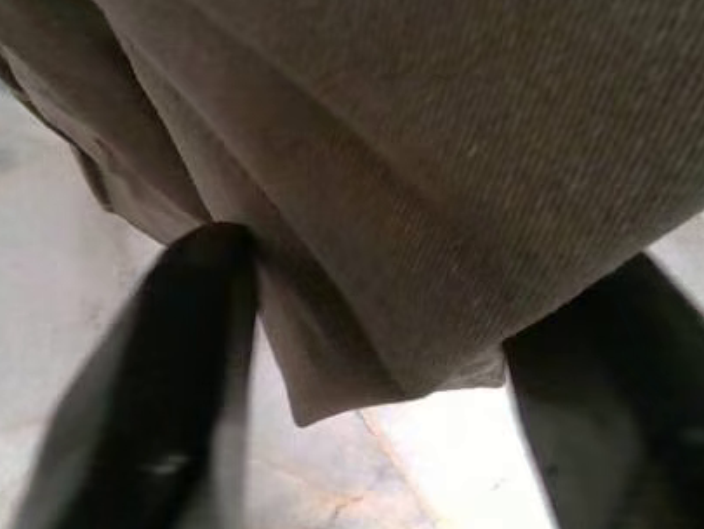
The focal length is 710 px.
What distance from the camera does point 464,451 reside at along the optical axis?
669 mm

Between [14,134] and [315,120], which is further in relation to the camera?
[14,134]

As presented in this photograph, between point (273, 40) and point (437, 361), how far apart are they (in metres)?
0.037

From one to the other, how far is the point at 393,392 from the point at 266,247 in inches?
1.01

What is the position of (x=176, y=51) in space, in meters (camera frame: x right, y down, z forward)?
(-0.020, -0.024, 0.074)

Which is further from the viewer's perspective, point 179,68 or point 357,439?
point 357,439

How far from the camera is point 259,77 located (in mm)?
69

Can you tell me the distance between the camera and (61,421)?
0.213 feet

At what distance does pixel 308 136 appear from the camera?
7.1 centimetres

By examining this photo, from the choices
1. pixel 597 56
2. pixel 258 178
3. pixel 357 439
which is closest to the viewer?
pixel 597 56

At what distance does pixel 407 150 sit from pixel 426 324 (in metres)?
0.020

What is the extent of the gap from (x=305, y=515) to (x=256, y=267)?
599 mm

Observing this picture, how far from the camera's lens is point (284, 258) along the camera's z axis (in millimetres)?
90

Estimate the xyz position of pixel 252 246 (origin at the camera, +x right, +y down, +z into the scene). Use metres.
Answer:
(-0.013, -0.003, 0.090)

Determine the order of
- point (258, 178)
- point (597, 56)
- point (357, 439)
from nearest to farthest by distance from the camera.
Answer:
point (597, 56), point (258, 178), point (357, 439)

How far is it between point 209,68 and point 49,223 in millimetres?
718

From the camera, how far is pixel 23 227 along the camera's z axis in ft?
2.345

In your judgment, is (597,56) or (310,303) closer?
(597,56)

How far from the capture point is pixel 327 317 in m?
0.093

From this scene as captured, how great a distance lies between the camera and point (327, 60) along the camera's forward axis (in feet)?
0.201

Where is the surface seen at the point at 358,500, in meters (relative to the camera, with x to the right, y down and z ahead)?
(0.004, 0.218, 0.647)

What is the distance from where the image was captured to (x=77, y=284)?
27.40 inches

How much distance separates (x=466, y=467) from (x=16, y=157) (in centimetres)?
58.4
